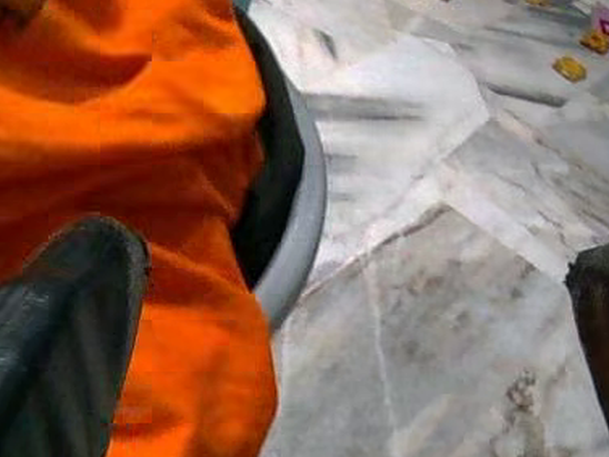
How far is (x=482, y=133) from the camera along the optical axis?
1.339 meters

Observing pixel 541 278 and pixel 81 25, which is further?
pixel 541 278

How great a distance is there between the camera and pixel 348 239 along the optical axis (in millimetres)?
1060

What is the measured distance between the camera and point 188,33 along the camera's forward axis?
0.250m

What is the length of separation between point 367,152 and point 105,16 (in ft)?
3.307

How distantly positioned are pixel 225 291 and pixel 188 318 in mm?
15

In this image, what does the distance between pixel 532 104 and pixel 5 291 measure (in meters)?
1.517

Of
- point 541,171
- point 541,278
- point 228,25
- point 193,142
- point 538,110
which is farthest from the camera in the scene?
point 538,110

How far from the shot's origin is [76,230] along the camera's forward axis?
0.083 metres

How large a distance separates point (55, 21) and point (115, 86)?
1.03 inches

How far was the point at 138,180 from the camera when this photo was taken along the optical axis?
0.670ft

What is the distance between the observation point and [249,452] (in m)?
0.190

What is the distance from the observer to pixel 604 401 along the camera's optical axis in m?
0.097

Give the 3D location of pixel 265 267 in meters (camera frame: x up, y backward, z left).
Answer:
(-0.014, -0.241, 0.014)

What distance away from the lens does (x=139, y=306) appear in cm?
10.3

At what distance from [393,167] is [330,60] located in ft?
1.054

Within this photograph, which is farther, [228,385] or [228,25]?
[228,25]

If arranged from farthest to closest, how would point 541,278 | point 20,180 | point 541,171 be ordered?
point 541,171 → point 541,278 → point 20,180

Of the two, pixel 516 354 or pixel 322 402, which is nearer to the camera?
pixel 322 402

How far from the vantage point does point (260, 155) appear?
0.257 m

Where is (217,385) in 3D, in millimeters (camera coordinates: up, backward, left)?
(-46, -191, 26)

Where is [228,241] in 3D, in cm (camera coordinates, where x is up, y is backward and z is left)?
(-0.5, -23.0, 2.7)

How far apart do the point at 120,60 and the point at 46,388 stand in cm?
17.0
